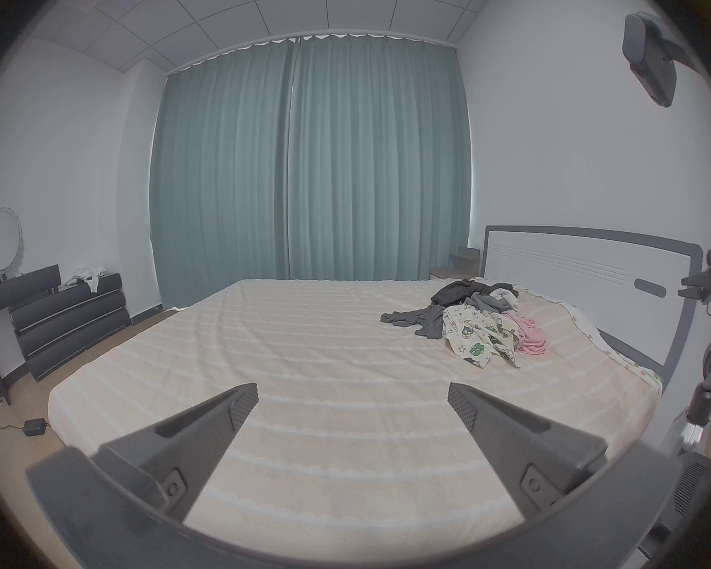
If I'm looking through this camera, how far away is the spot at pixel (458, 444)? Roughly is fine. Its depth is about 0.28 m.
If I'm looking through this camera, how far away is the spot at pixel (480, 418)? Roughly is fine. Its depth is about 0.07 m.
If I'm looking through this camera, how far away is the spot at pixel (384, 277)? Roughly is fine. Its depth is about 1.83 m.
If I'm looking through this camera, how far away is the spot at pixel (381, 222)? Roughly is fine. Its depth is about 1.71 m.
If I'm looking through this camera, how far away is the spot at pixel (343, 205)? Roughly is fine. Its depth is about 1.66 m.
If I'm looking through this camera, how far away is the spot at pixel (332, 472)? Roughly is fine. Its depth is about 0.24 m.
